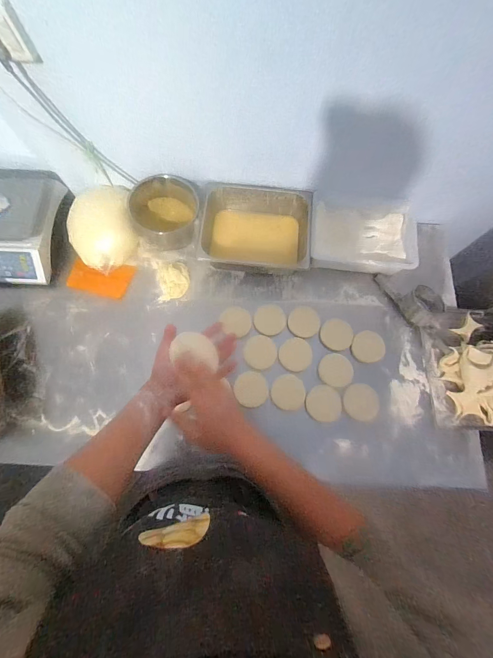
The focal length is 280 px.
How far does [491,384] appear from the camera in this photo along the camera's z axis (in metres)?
0.760

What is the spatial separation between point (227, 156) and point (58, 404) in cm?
84.4

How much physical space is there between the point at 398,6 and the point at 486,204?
2.330 ft

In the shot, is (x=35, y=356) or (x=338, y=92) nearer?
(x=338, y=92)

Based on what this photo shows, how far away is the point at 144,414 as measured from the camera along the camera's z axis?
449 millimetres

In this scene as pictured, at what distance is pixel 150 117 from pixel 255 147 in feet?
0.940

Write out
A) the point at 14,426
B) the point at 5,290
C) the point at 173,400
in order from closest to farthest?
the point at 173,400 < the point at 14,426 < the point at 5,290

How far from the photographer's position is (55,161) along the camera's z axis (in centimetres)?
87.3

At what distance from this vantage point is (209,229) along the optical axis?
0.922 m

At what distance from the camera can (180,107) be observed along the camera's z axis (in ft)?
2.413

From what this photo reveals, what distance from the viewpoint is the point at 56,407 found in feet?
2.514

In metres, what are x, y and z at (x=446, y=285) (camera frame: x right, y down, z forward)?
(0.641, -0.139, 0.903)

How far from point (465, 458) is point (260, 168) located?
987 mm

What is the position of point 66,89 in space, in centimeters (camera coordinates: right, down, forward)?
(-41.3, -55.1, 64.9)

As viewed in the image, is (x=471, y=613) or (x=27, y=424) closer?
(x=471, y=613)

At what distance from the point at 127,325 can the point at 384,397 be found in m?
0.760

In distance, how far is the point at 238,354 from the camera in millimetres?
790

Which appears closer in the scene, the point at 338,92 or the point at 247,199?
the point at 338,92

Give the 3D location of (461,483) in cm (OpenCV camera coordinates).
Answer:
(55.3, 39.6, 72.6)

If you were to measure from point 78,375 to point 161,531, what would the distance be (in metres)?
0.607

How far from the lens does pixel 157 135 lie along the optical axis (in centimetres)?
77.8

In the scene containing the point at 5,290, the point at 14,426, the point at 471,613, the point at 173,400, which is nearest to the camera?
the point at 173,400

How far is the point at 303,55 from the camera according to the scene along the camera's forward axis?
676 millimetres
